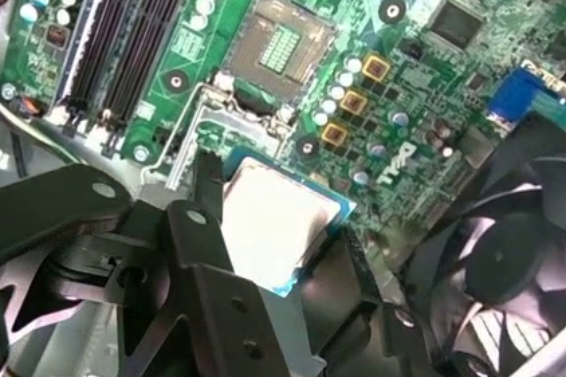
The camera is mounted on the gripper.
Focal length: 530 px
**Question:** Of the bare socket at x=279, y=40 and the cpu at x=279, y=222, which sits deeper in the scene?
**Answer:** The bare socket.

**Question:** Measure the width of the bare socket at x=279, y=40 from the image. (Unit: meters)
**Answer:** Roughly 0.040 meters.

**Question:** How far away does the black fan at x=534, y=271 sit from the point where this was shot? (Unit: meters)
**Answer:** Roughly 0.180 meters.

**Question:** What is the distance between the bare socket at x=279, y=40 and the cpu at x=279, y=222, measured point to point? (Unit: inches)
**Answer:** Roughly 5.3 inches.

